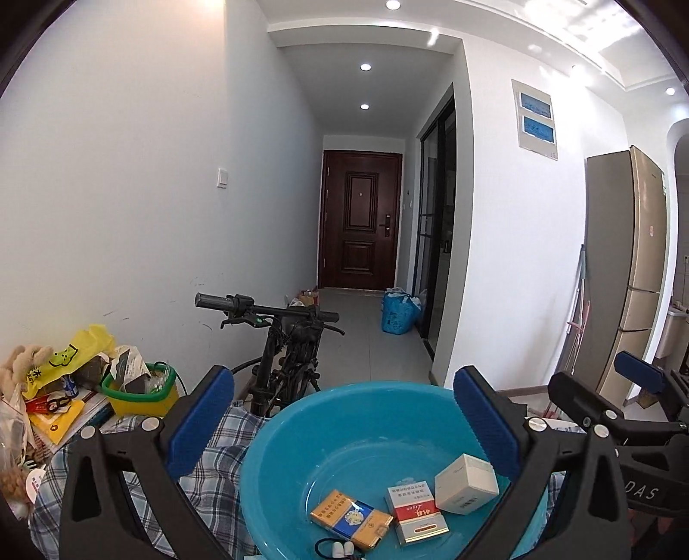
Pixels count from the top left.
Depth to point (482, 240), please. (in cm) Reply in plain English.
From the lens, point (482, 240) is about 131.3cm away.
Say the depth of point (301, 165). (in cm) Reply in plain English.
Point (301, 165) has a depth from the camera of 253.9cm.
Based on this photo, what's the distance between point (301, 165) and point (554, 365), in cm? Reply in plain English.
As the crow flies, point (301, 165) to point (554, 365) is 296.5cm.
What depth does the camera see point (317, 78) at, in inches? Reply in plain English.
In camera coordinates, point (317, 78) has a depth of 73.8in.
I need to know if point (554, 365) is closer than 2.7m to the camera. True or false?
true
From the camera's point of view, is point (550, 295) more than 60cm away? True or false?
true
